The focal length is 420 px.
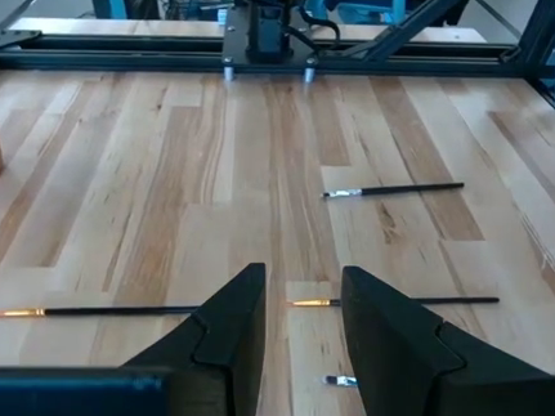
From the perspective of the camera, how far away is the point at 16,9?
2969 mm

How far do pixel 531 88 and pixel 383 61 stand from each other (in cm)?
20.9

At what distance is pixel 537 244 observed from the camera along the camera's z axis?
0.36 metres

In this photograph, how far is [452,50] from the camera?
2.028ft

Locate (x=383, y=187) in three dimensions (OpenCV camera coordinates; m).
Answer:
(0.102, -0.020, 0.408)

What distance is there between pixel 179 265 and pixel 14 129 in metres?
0.28

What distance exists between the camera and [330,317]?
0.30 meters

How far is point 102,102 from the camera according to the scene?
501mm

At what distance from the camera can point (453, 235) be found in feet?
1.20

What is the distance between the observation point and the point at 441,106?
0.53m

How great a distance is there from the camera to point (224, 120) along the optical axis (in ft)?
1.59

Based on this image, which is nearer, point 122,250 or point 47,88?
point 122,250

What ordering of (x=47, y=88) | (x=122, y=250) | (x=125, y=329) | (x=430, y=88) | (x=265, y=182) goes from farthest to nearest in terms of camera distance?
1. (x=430, y=88)
2. (x=47, y=88)
3. (x=265, y=182)
4. (x=122, y=250)
5. (x=125, y=329)

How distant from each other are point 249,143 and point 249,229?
128 mm

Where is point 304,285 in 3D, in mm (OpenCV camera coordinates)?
(21, 59, 319)

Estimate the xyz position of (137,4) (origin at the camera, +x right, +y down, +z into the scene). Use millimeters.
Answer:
(-604, -875, 1791)

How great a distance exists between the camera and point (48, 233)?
1.126ft

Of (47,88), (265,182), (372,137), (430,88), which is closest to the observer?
(265,182)

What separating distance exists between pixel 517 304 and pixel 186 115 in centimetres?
38.2

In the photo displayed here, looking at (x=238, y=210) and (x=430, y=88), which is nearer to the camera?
(x=238, y=210)

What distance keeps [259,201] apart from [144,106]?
21.5 cm

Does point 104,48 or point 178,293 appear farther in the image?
point 104,48

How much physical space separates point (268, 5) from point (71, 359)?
451 mm
